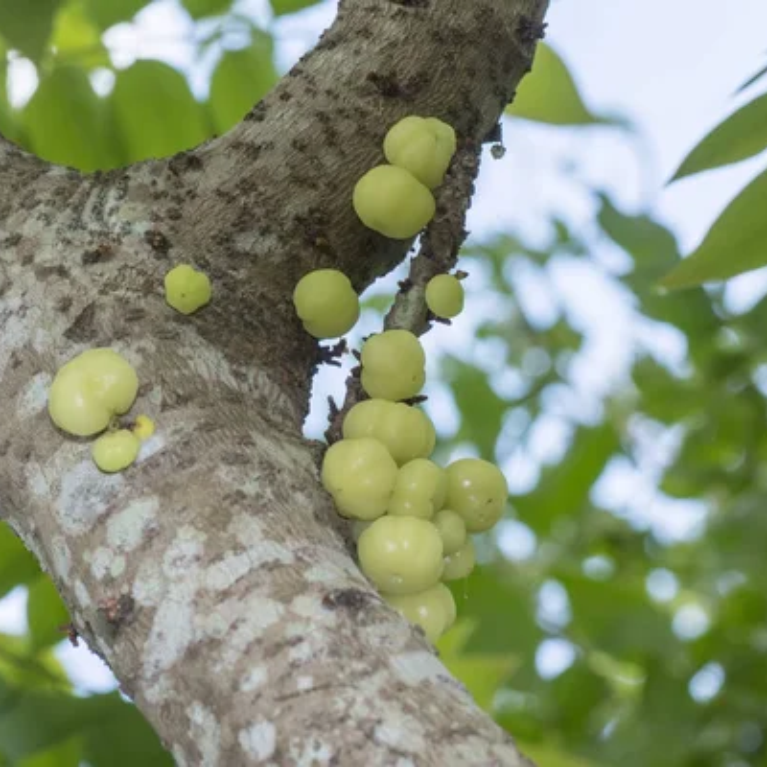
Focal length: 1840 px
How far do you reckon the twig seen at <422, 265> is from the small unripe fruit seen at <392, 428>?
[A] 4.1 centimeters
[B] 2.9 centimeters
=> A
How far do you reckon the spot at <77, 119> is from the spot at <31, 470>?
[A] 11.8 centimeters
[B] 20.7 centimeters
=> B
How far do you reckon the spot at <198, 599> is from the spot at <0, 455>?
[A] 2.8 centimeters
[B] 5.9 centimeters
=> B
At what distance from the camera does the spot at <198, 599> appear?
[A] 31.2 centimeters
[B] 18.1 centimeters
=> A
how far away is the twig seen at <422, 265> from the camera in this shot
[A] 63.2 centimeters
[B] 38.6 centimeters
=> B
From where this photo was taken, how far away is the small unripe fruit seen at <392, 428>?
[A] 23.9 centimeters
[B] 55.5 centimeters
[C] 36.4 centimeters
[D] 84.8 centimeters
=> C
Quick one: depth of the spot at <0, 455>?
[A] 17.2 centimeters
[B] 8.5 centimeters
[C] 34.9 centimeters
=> C
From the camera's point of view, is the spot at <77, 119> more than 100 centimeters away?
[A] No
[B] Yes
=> A
